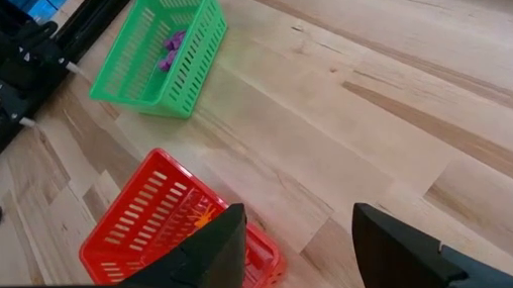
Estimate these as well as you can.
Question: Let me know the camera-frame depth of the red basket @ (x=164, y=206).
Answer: 12 inches

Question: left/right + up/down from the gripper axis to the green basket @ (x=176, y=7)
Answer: 5 inches to the left, then 4 inches up

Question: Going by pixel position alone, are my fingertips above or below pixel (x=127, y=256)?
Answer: above

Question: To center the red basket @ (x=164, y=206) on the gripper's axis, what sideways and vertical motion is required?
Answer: 4 inches to the left, then 4 inches down

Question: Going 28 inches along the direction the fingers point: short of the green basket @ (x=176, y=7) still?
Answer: no

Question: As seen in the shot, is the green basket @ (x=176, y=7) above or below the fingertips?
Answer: above

